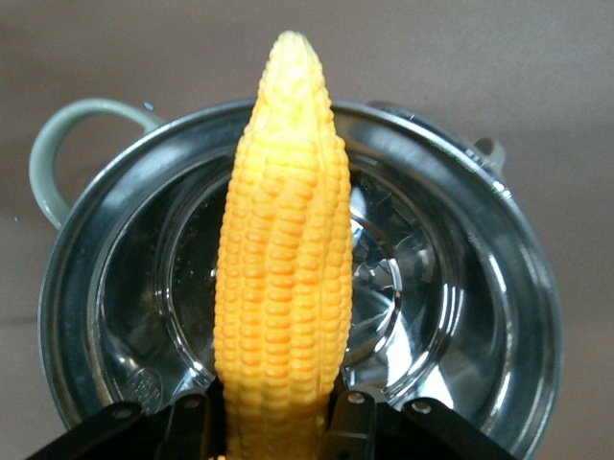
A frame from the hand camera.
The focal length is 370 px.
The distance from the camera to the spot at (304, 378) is 0.121 m.
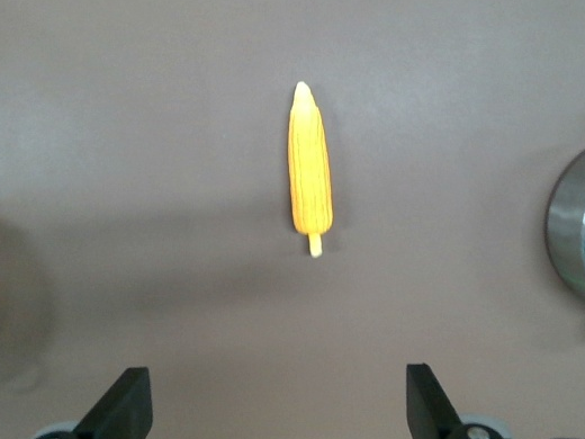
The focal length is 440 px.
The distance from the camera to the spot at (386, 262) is 0.567 m.
